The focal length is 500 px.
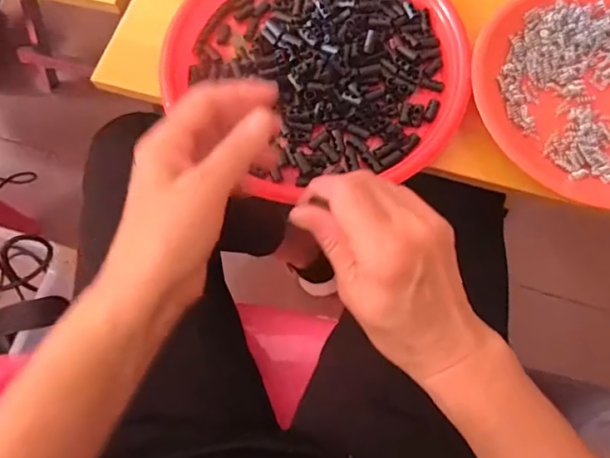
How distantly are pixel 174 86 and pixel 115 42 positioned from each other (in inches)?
3.56

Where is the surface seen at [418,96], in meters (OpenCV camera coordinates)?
(0.094, -0.111, 0.404)

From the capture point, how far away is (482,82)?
37.6 centimetres

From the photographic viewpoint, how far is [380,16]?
40.7cm

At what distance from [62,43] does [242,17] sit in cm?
65.4

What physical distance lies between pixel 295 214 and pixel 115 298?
3.98 inches

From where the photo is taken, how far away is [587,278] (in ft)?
3.031

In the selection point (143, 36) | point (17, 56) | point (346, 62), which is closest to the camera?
point (346, 62)

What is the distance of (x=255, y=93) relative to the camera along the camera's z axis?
294mm

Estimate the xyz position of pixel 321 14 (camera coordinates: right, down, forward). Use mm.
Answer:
(14, -179, 399)

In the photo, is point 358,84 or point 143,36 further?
point 143,36

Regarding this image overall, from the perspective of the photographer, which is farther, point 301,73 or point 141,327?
point 301,73

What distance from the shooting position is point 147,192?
25.5 centimetres

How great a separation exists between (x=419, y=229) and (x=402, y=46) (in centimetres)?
19.9

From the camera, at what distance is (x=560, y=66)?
0.396m

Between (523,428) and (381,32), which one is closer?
(523,428)

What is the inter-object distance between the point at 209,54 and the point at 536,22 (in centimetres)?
27.4

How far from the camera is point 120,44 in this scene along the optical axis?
0.432 meters

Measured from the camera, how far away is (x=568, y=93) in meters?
0.391

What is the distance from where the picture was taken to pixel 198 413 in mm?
445

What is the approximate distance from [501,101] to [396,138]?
90 mm

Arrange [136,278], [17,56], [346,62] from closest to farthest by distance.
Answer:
[136,278]
[346,62]
[17,56]

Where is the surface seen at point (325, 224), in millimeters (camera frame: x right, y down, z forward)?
(11, -4, 278)
